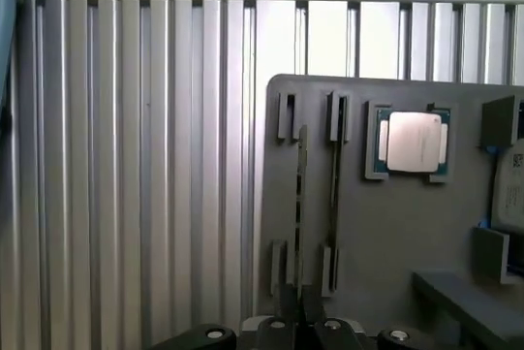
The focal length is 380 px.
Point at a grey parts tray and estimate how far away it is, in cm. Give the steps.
Position in the image: (393, 225)
Opposite edges: (262, 200), (488, 212)
Apparent size = √((488 − 262)² + (212 − 200)²) = 226 px
Physical size ≈ 17.2 cm
Depth = focal length × physical size / apparent size = 380 × 17.2 / 226 = 28.9 cm
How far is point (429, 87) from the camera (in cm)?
28.4
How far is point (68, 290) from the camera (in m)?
0.297
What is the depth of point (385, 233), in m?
0.288
